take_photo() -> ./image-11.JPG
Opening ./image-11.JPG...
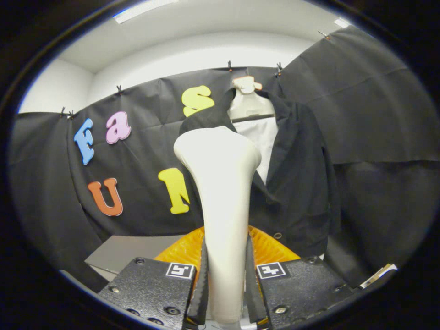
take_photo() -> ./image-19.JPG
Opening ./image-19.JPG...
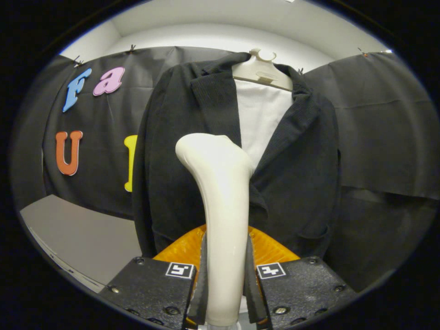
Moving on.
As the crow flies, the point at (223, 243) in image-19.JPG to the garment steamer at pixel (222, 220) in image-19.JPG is 0.021 metres.
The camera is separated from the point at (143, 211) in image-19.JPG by 0.222 metres.
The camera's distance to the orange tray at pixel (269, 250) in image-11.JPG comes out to 0.084 metres.
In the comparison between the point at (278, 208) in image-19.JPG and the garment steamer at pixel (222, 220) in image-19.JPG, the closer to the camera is the garment steamer at pixel (222, 220) in image-19.JPG.
